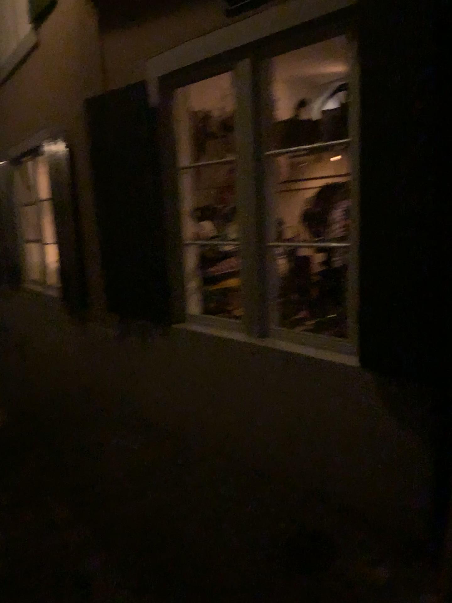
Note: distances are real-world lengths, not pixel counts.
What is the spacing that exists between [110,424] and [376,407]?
215 centimetres

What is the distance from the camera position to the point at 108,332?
408 centimetres

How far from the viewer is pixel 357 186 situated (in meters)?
2.15

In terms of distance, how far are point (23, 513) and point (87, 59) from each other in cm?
307

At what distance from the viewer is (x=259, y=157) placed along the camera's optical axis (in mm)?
2684

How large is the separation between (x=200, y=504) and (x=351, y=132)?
6.53ft

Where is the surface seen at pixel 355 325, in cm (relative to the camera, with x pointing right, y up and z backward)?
(59, -14, -226)

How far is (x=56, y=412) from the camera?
13.3 ft

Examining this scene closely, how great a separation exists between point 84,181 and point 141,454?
2219mm

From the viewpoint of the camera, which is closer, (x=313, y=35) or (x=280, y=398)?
(x=313, y=35)

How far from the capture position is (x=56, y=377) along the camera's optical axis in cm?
486

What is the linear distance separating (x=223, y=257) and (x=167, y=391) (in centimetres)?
100

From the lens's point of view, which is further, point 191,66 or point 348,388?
point 191,66

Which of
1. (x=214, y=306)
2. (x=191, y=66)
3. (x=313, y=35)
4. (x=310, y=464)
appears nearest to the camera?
(x=313, y=35)

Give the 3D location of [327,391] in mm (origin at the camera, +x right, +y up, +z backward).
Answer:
(505, -475, -2482)

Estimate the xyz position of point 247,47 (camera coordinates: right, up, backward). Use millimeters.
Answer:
(114, 1272, -2580)

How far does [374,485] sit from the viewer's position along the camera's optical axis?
2352mm

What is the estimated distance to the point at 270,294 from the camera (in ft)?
9.06

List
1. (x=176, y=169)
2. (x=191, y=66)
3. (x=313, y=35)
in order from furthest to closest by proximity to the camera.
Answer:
1. (x=176, y=169)
2. (x=191, y=66)
3. (x=313, y=35)

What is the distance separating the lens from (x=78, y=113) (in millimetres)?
3984

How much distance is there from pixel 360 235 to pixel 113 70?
7.22ft

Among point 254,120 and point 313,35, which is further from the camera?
point 254,120

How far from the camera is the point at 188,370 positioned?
128 inches
